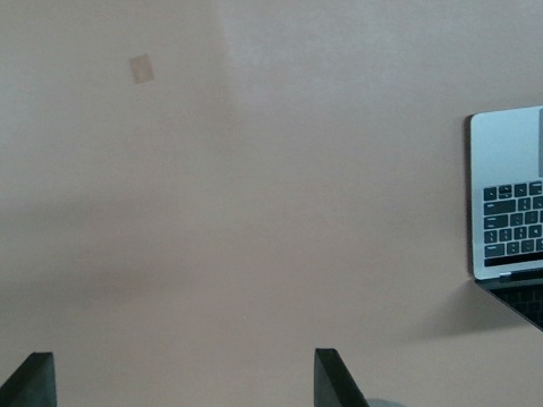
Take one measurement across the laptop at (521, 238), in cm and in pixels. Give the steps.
Actual size ≈ 24.0 cm
Opposite edges: (521, 108), (521, 313)
Size in the image = 313 - 108 = 205 px
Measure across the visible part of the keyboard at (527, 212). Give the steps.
Actual size ≈ 10.0 cm
Opposite edges: (526, 183), (531, 260)
Size in the image = √((531 - 526)² + (260 - 183)²) = 77 px
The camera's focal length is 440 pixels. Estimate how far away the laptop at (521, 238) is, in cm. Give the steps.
Distance from the camera = focal length · actual size / size in the image = 440 · 24.0 / 205 = 51.5 cm
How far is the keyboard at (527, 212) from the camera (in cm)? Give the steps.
Distance from the camera = focal length · actual size / size in the image = 440 · 10.0 / 77 = 57.1 cm
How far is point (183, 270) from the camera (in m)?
0.550
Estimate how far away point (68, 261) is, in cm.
54.5
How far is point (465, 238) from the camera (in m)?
0.552
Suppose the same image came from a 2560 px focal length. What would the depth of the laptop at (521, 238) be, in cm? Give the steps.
Distance from the camera = focal length · actual size / size in the image = 2560 · 24.0 / 205 = 299.7 cm
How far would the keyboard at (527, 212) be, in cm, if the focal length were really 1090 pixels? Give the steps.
Distance from the camera = focal length · actual size / size in the image = 1090 · 10.0 / 77 = 141.6 cm
